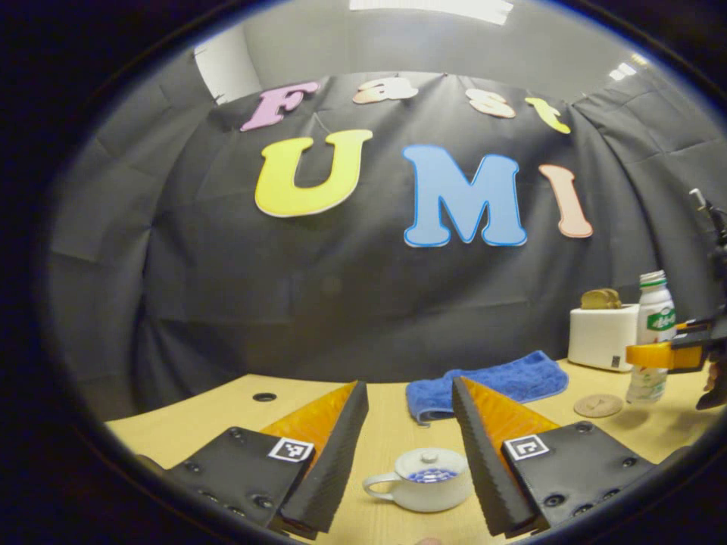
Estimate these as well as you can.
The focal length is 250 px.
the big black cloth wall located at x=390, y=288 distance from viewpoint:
56.9 cm
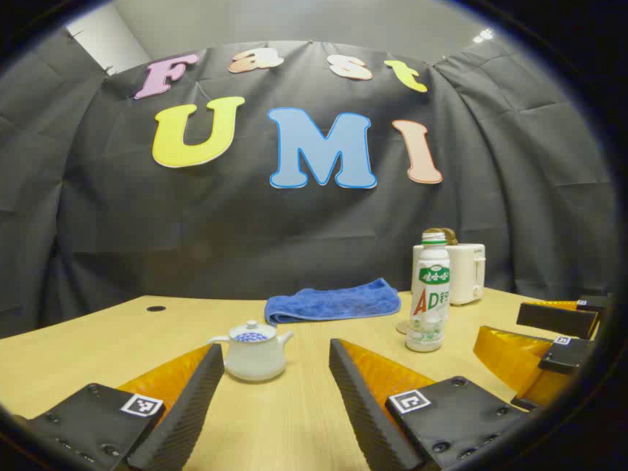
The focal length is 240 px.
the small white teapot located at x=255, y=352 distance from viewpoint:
24.9 cm
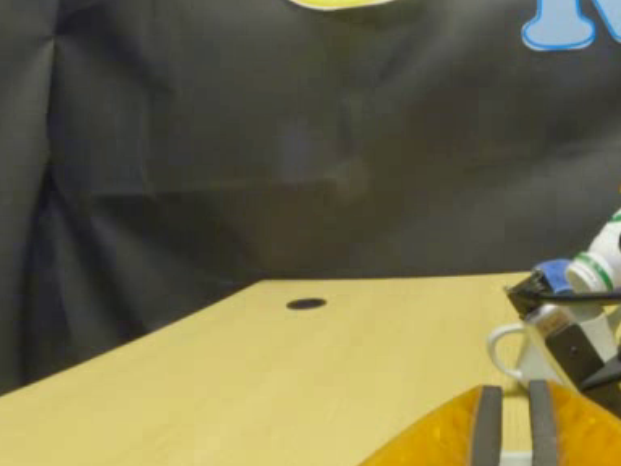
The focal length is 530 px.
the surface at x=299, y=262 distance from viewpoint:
90.2 cm
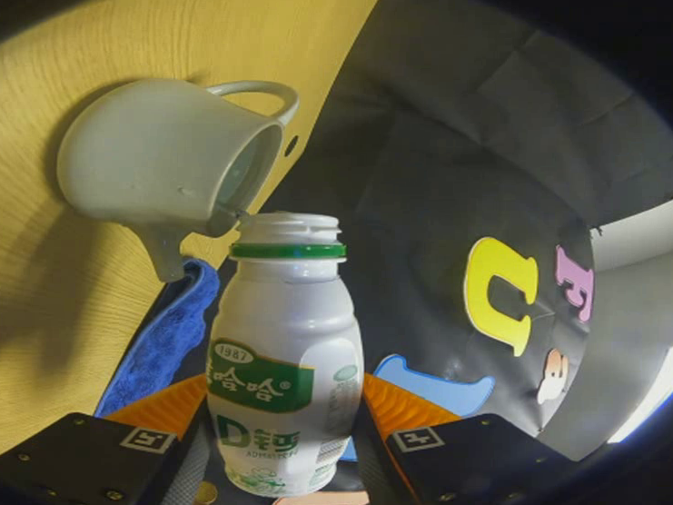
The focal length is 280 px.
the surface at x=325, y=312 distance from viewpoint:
8.6 cm
